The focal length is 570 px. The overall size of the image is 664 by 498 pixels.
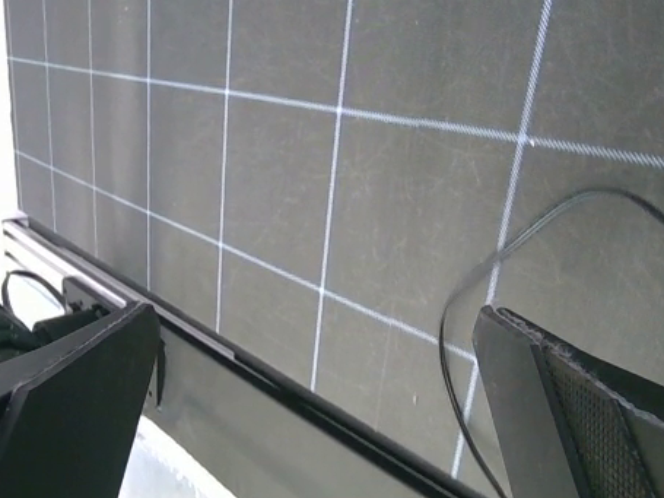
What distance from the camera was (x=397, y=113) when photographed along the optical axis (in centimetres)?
29.2

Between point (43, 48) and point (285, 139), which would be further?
point (43, 48)

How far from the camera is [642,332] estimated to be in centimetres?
22.6

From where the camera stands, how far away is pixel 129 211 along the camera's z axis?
51.1 cm

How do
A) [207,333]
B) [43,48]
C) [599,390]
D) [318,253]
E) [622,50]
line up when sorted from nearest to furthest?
1. [599,390]
2. [622,50]
3. [318,253]
4. [207,333]
5. [43,48]

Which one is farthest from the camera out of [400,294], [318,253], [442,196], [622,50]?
[318,253]

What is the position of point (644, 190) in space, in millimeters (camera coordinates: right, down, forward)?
(119, -22, 218)

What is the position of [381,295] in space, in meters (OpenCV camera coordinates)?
(0.028, 0.026, 0.320)

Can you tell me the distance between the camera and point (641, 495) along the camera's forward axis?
0.07 m

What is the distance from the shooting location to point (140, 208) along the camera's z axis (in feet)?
1.62

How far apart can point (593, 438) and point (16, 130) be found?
2.444ft

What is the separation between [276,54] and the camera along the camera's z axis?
1.140 feet

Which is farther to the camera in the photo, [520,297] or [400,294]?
[400,294]

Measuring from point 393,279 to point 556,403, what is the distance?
0.690ft

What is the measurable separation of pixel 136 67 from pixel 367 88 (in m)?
0.25

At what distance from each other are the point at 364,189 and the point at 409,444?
0.15 m

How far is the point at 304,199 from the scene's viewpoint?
0.35 meters

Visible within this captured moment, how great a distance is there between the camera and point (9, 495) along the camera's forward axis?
0.08 metres

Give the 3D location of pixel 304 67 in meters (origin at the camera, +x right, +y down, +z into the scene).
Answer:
(-0.016, -0.106, 0.333)

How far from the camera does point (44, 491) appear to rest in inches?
3.60

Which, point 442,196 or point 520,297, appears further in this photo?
point 442,196

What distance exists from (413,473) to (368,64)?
22.9cm

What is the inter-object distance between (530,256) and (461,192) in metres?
0.04
